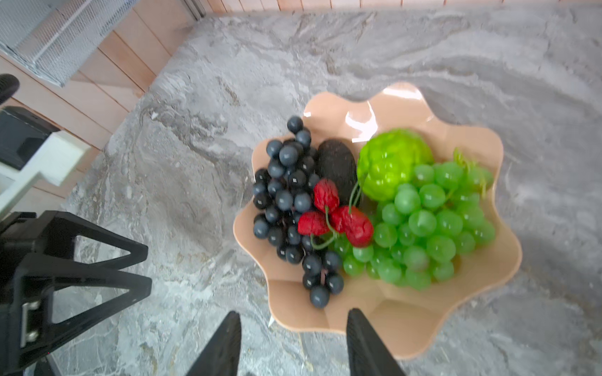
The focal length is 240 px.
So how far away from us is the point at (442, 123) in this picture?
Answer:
24.3 cm
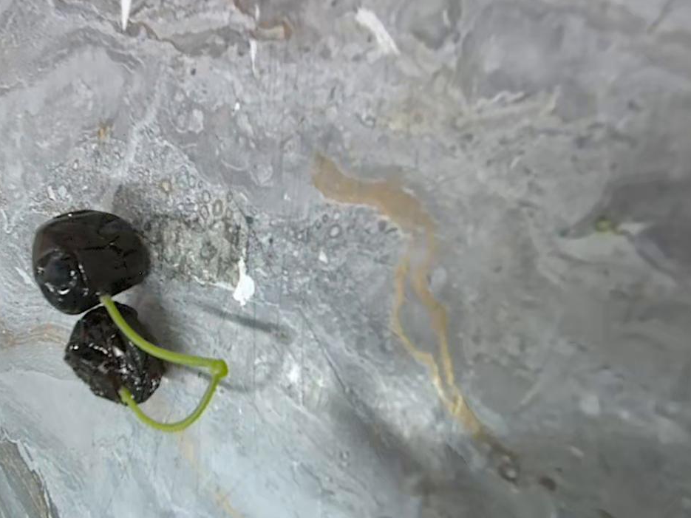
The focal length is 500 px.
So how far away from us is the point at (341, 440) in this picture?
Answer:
12.3 cm
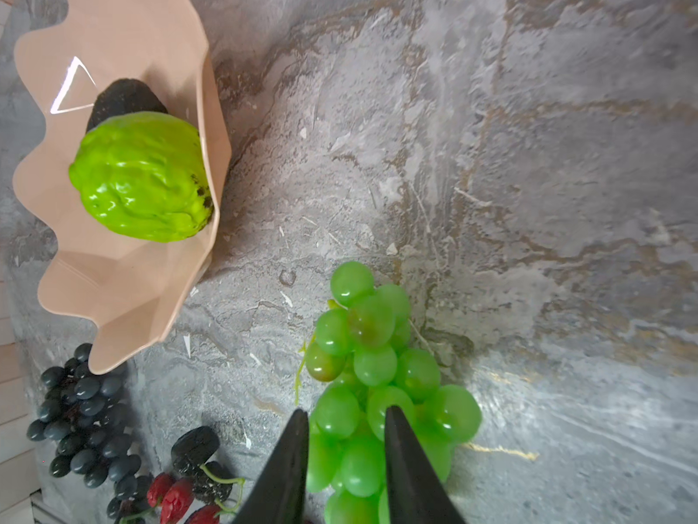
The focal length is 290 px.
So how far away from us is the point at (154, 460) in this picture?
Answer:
30.2 cm
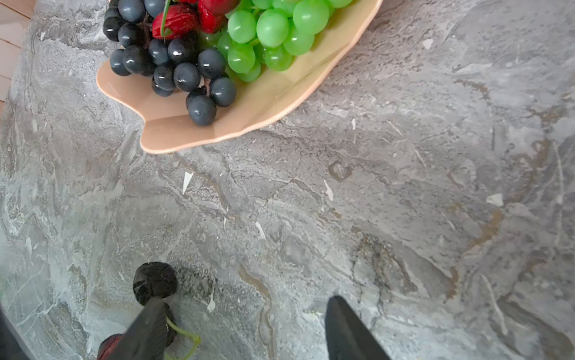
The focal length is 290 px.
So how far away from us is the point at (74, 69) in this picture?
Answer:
37.2 cm
